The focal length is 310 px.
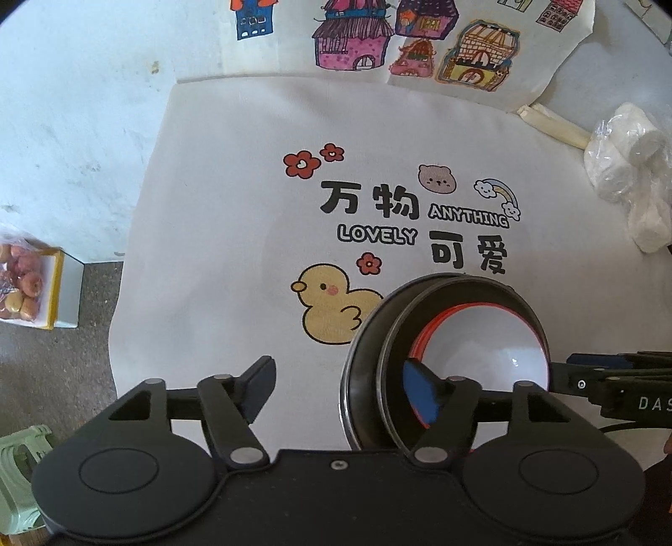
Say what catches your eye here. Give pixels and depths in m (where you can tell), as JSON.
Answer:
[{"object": "pale stick", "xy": [549, 126], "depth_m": 0.311}, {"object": "black bowl", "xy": [393, 356], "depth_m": 0.170}, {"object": "white printed tablecloth", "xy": [251, 176], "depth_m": 0.258}, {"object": "box", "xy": [25, 281]}]

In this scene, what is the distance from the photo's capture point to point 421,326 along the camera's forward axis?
0.175 meters

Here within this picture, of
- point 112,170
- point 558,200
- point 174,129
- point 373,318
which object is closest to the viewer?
point 373,318

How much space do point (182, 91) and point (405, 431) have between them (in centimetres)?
38.8

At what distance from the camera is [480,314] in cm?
17.7

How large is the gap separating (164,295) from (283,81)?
25.7 cm

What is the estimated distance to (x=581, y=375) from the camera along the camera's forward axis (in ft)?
0.483

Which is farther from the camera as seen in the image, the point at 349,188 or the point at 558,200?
the point at 558,200

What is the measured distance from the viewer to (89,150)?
1.145 ft

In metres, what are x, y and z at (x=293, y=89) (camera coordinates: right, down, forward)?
(-0.050, -0.215, 0.288)

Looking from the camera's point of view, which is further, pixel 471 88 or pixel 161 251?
pixel 471 88

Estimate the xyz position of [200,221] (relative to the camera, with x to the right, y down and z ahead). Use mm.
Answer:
(-117, -56, 242)

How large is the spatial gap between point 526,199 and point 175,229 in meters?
0.354

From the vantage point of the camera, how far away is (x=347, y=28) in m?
0.236

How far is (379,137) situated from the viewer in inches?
11.22

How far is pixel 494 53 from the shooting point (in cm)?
24.7

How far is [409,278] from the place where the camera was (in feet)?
0.826

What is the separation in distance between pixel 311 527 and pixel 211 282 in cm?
21.7
